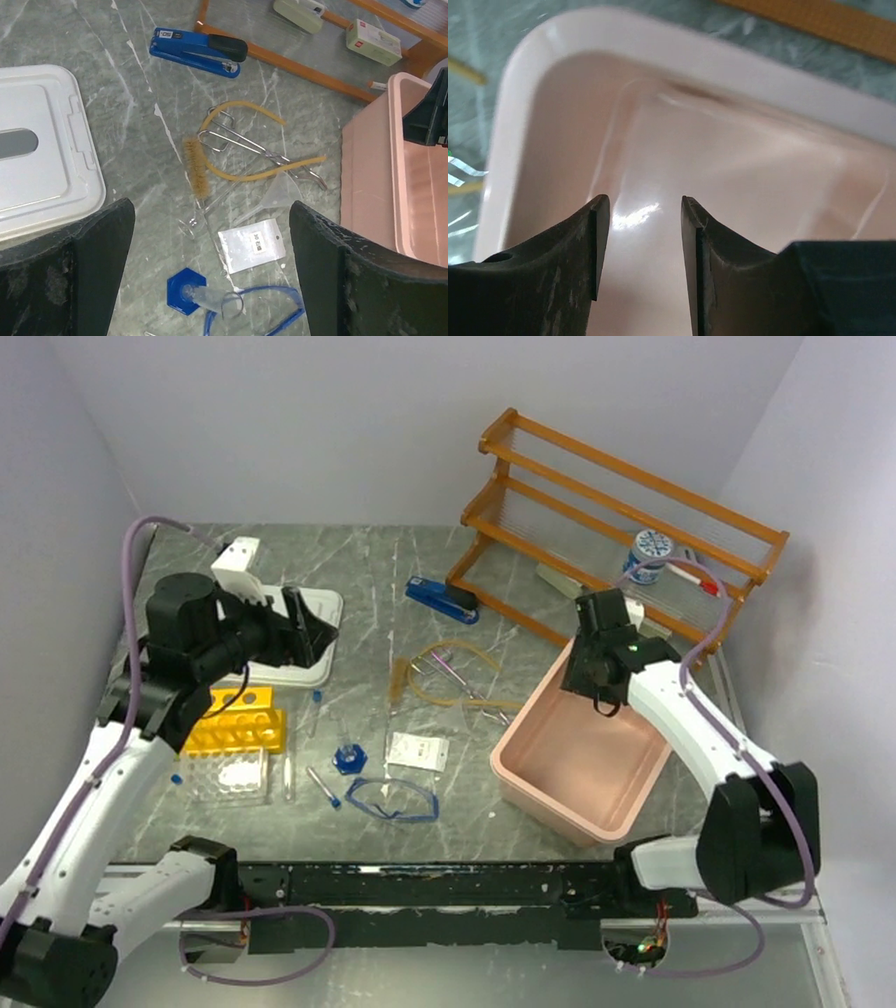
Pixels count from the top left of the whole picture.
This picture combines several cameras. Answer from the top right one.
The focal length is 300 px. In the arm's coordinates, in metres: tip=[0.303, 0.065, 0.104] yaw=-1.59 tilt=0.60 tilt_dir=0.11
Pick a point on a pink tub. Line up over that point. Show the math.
Pink tub: pixel (746, 70)
Going straight down, the gripper lands at: (660, 158)
Gap right in the image ≈ 0.036 m
Gap up in the image ≈ 0.061 m
Image right, in the arm's axes = (cos(yaw), sin(yaw)) = (cos(-1.59), sin(-1.59)) = (-0.019, -1.000)
Image up, in the arm's axes = (-sin(yaw), cos(yaw)) = (1.000, -0.019)
Move = gap right · image right + gap up · image up = 0.036 · (-0.019, -1.000) + 0.061 · (1.000, -0.019) = (0.060, -0.037) m
Target = tip + move = (0.303, 0.065) + (0.060, -0.037) = (0.363, 0.028) m
Length of the move = √(0.060² + (-0.037)²) = 0.070 m
Lined up before moving (within 0.02 m)? 0.070 ≥ 0.02, so no
